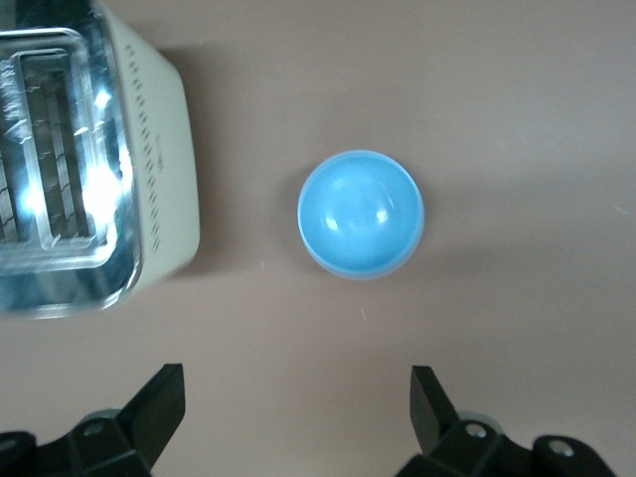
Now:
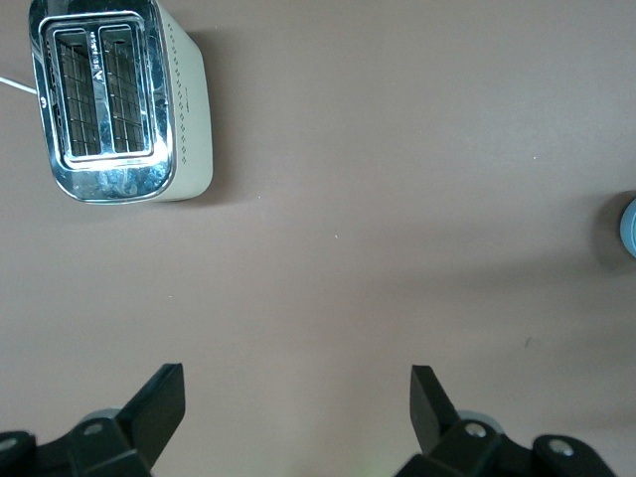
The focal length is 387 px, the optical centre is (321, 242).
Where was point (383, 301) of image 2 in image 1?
hidden
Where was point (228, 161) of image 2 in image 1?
[220, 219]
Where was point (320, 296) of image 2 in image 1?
[344, 387]
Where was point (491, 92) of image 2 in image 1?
[565, 124]
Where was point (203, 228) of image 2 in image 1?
[190, 304]
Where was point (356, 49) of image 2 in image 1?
[388, 69]
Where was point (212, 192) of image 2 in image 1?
[203, 259]
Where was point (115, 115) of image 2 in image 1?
[50, 184]
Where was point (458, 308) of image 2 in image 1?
[519, 397]
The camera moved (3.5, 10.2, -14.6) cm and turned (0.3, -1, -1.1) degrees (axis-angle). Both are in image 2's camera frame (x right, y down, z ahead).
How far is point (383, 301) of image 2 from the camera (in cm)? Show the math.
Same point in image 1: hidden, so can't triangulate
Depth by eye ≈ 64.2 cm
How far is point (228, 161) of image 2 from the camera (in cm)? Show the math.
Same point in image 1: (220, 219)
Lens distortion: small
Corrected for the turn = (220, 219) rotated by (-0.3, 1, 1.1) degrees = (228, 219)
Disparity in y = 219 - 161 = 58 px
Pixels from centre = 219 - 242 = -23 px
Depth = (focal length · move down - pixels from centre · move ahead) / disparity = (387 · 10.2 - (-23) · (-14.6)) / 58 = (3947.4 - 335.8) / 58 = 3611.6 / 58 = 62.3 cm
